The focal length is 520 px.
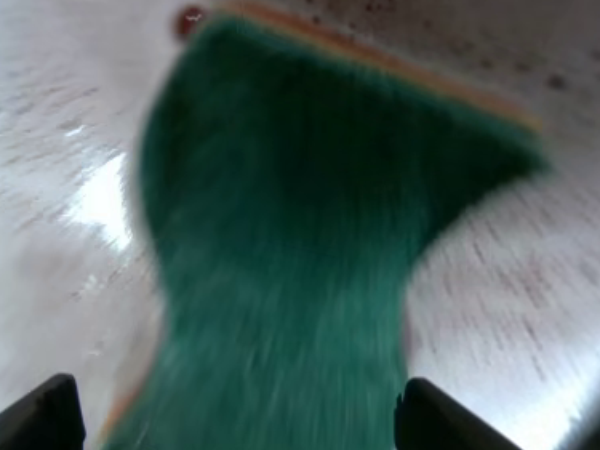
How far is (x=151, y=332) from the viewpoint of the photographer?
13.3cm

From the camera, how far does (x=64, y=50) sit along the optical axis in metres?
0.107

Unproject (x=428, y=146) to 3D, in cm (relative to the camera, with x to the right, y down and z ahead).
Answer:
(2.6, -1.6, 11.1)

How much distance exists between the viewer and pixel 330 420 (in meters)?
0.131

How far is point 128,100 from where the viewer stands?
0.111m

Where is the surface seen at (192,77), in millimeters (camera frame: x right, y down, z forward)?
(-23, -31, 106)

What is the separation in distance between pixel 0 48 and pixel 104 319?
0.230ft

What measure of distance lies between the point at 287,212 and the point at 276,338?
32mm

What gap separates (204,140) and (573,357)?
10.1 cm

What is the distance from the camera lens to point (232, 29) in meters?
0.103

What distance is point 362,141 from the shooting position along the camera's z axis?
109 mm

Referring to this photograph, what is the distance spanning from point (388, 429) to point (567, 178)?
0.238 feet

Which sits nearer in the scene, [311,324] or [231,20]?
[231,20]

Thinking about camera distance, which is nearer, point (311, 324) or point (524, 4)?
point (524, 4)

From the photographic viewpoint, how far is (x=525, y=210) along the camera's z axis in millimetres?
118

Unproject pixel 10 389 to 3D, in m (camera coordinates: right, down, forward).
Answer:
(-0.085, 0.048, 0.143)

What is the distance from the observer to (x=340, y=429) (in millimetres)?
132

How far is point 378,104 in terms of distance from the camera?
0.106 m

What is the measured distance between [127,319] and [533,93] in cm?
10.7

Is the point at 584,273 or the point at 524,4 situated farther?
the point at 584,273

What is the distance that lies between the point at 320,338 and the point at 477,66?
0.068 meters
